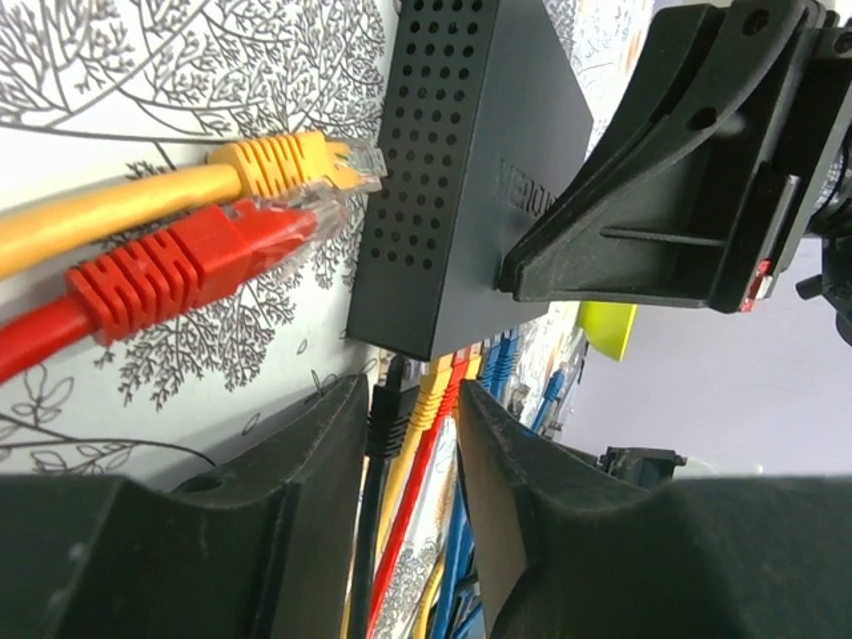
The lateral shift required before the jaws line up with the yellow plug at column 264, row 167 is 2.3 centimeters left.
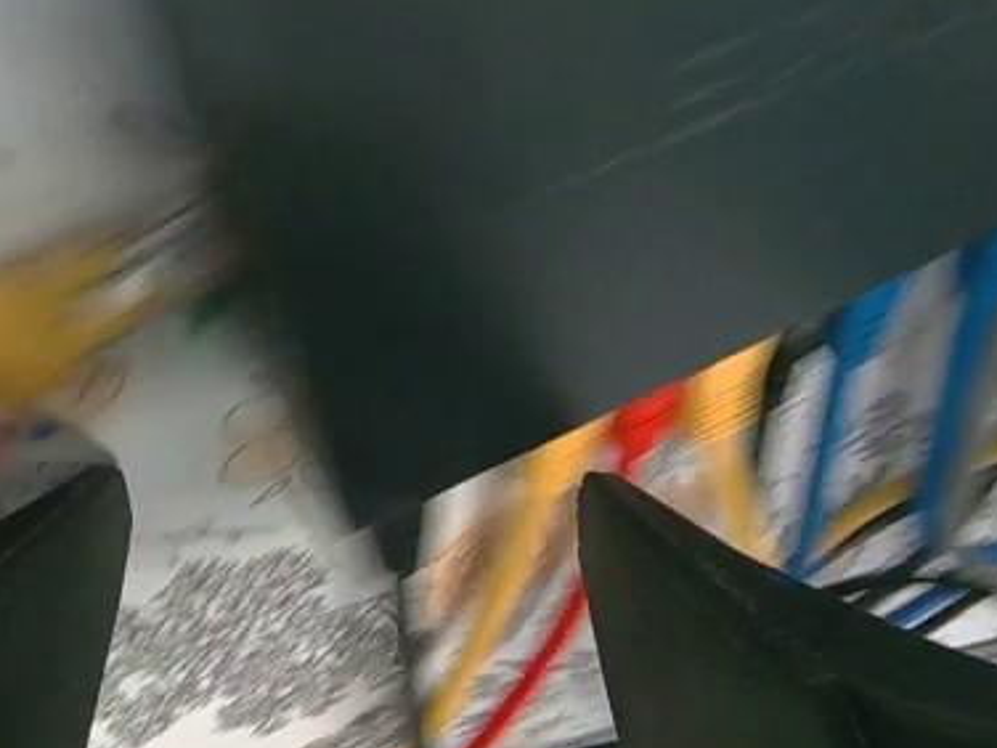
The lateral shift required before the jaws line up with the yellow plug at column 722, row 396 is 7.4 centimeters right.
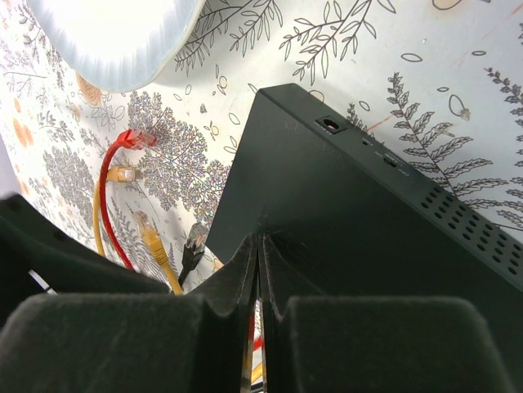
The lateral shift required before the jaws line up with the yellow plug at column 151, row 239 is 9.0 centimeters left.
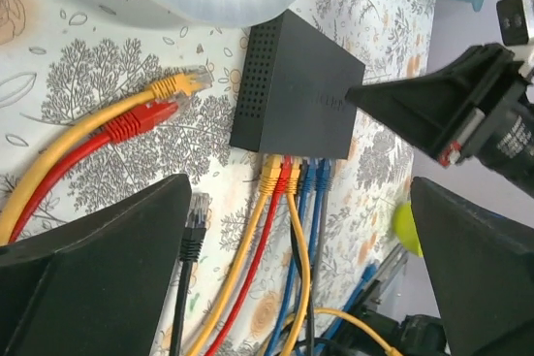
The lateral shift required before the jaws line up with the yellow plug at column 272, row 168 is 2.2 centimeters left.
